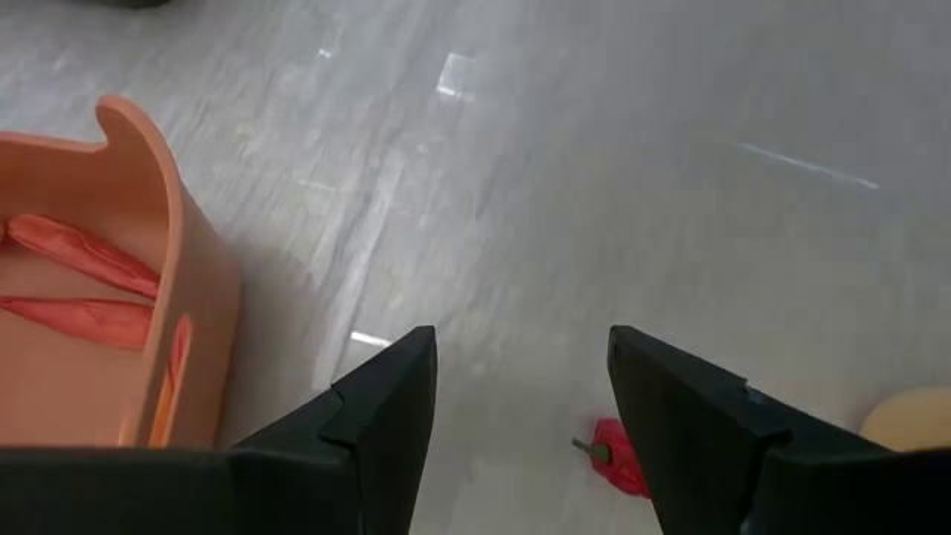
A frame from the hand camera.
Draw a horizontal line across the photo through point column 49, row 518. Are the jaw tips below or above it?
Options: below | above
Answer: above
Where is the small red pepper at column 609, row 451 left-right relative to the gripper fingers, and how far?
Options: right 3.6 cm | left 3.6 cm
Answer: right 3.6 cm
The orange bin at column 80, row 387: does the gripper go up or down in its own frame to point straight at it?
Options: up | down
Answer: down
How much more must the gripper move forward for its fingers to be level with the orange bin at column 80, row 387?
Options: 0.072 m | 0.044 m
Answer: 0.044 m
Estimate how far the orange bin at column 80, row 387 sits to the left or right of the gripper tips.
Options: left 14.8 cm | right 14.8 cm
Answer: left 14.8 cm
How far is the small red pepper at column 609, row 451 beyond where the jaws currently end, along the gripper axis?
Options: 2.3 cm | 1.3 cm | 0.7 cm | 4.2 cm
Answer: 4.2 cm
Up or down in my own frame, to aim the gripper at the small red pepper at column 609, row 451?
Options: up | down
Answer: down
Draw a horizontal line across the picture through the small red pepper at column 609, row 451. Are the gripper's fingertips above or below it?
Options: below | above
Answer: above
